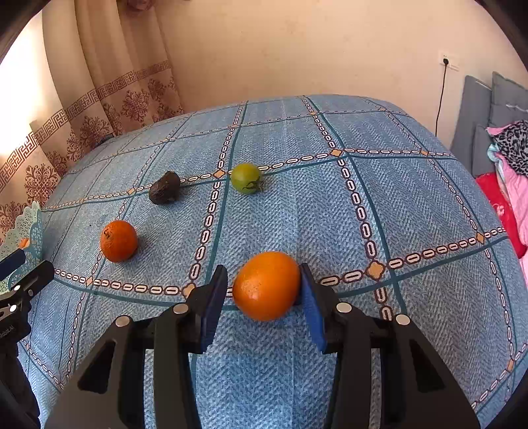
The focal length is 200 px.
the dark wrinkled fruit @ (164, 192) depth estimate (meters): 0.18
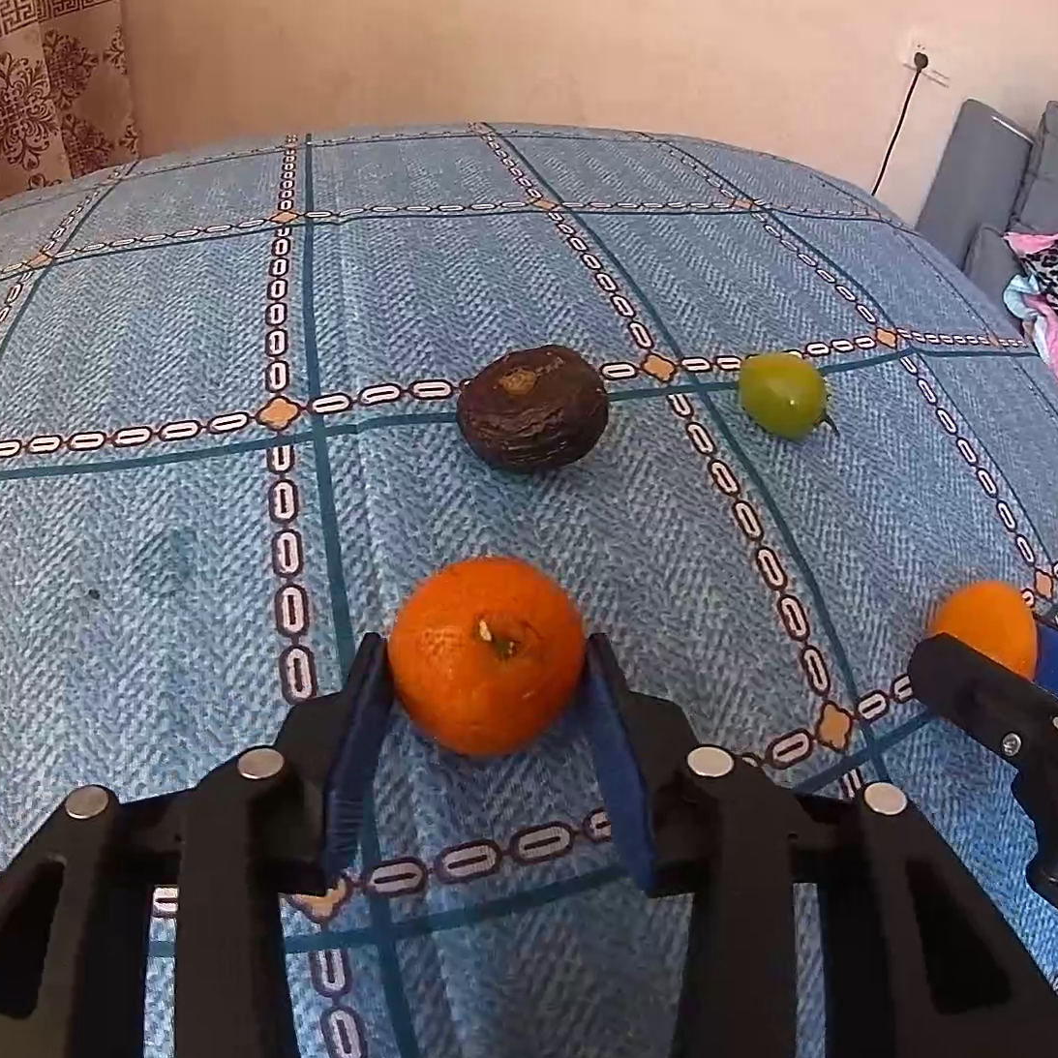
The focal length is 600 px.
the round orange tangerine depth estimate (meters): 0.10
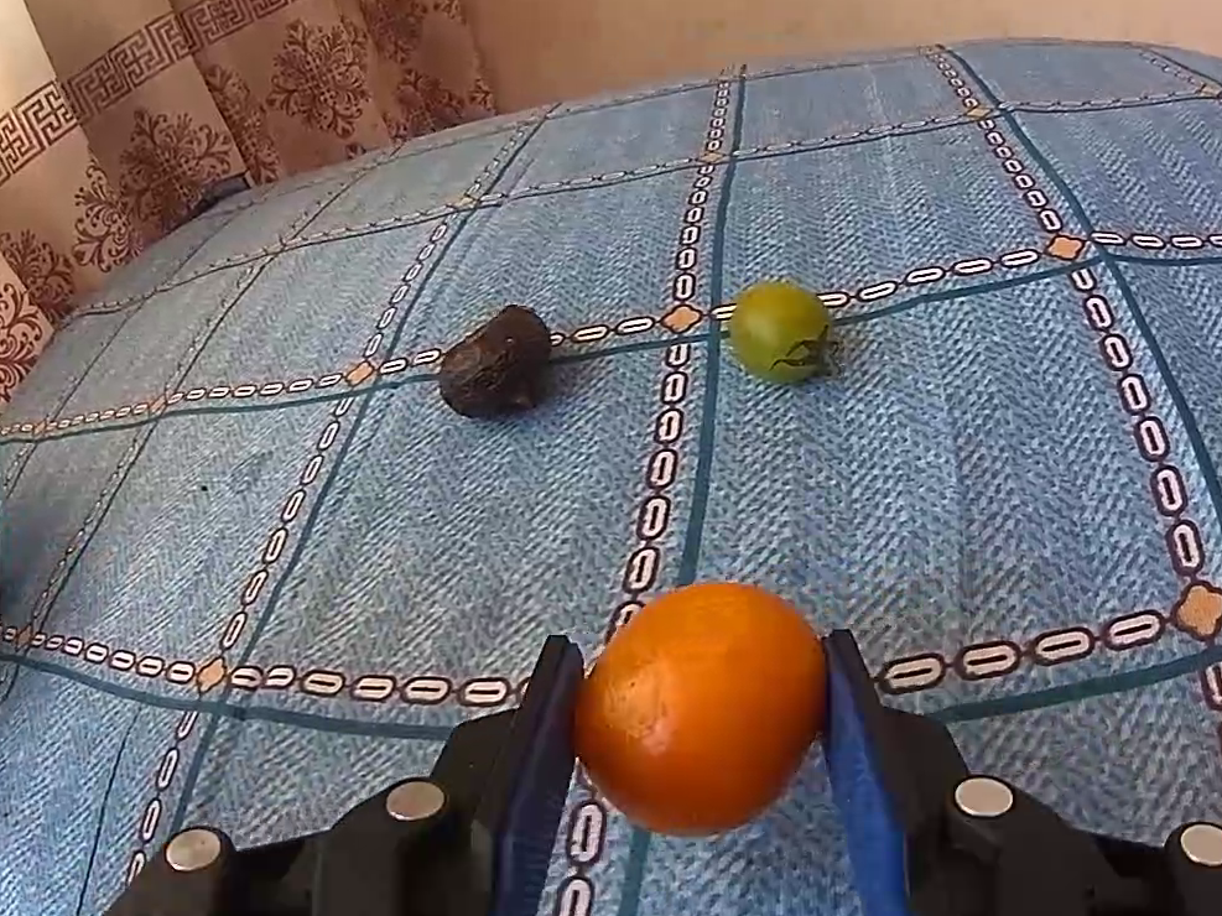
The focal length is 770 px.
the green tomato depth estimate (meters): 0.20
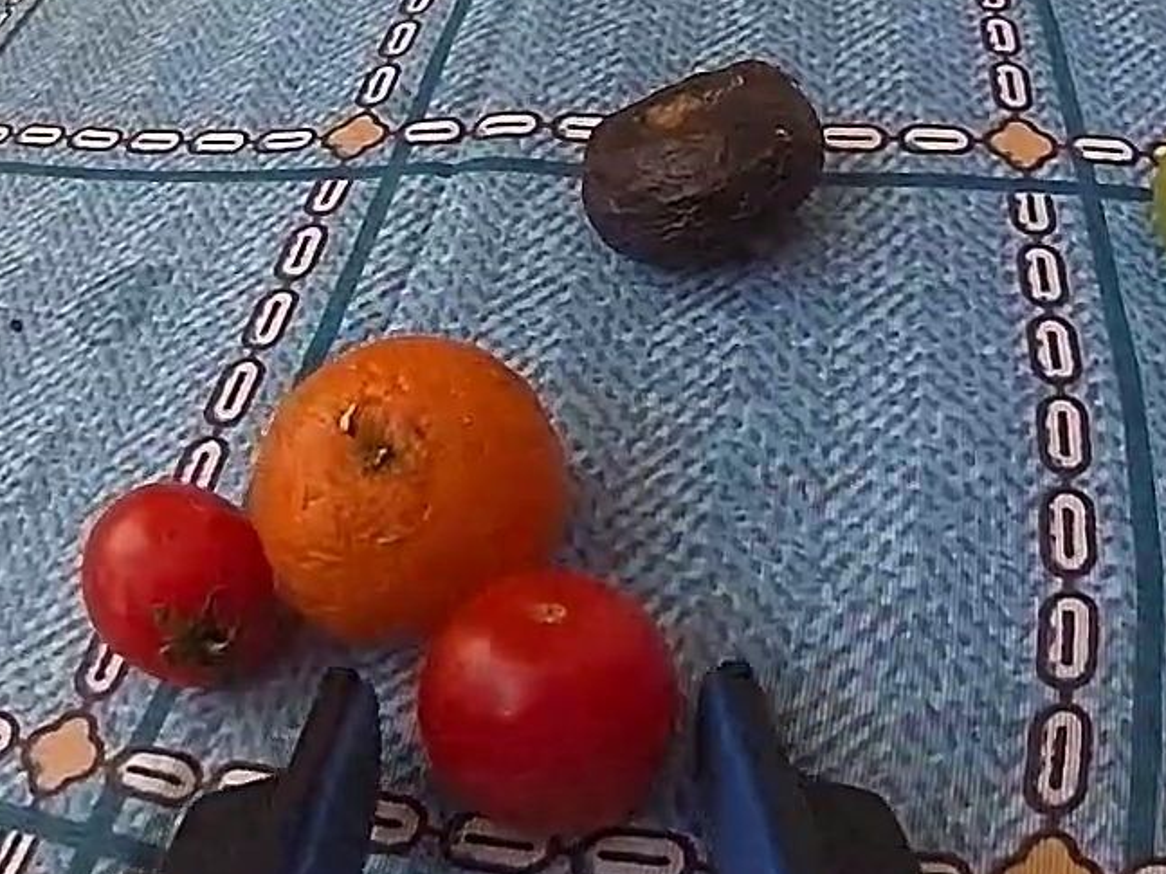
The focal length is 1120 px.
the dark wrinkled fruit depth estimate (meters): 0.16
